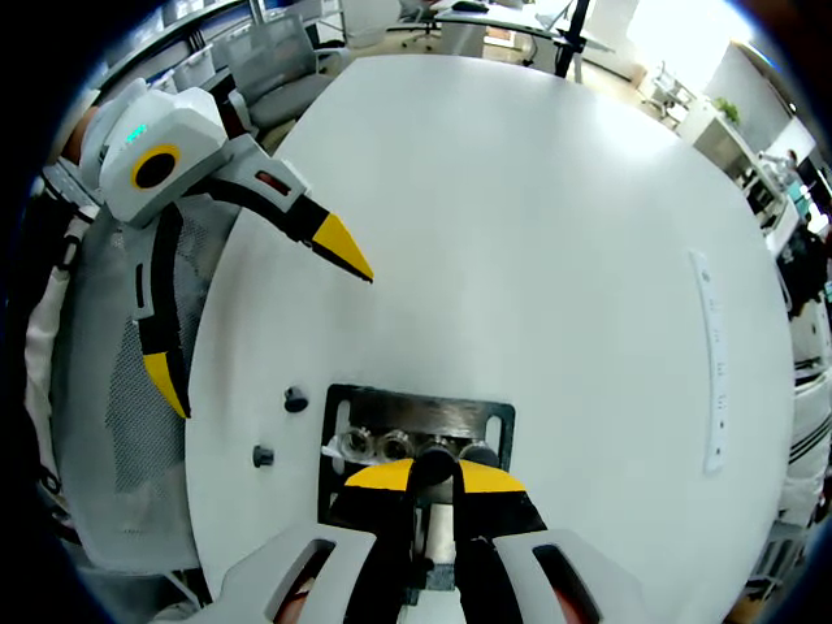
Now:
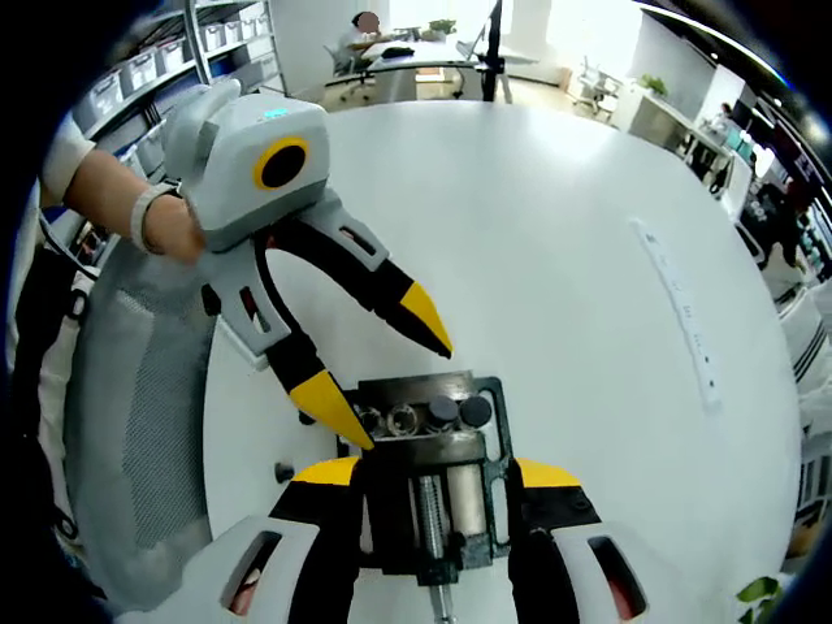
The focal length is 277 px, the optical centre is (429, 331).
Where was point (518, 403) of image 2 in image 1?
[526, 437]
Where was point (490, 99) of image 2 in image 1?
[562, 75]
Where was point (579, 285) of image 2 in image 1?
[624, 314]
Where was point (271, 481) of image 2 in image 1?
[248, 462]
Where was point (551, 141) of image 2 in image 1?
[623, 137]
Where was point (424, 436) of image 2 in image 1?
hidden
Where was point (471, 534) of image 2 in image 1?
[440, 563]
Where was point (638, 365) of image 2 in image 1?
[658, 419]
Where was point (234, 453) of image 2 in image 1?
[215, 423]
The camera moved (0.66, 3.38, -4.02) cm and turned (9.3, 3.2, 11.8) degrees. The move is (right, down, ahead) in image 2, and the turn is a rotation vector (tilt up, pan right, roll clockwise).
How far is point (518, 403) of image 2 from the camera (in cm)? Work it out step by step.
In image 1: (526, 437)
Lens distortion: too large to triangulate
Depth ≈ 22.1 cm
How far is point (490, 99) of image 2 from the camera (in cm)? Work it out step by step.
In image 1: (562, 75)
Lens distortion: too large to triangulate
Depth ≈ 60.5 cm
